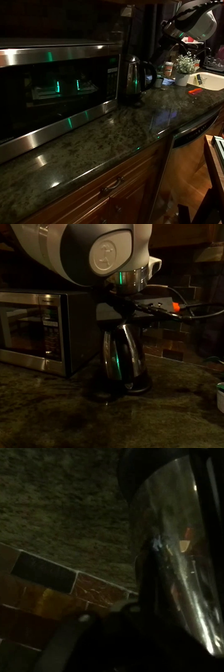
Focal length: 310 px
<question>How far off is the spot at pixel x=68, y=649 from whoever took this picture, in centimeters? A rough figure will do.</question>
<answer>10 cm</answer>
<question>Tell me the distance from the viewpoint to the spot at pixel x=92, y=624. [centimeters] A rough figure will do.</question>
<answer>11 cm</answer>
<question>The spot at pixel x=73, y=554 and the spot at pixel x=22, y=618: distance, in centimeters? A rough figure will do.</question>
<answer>12 cm</answer>
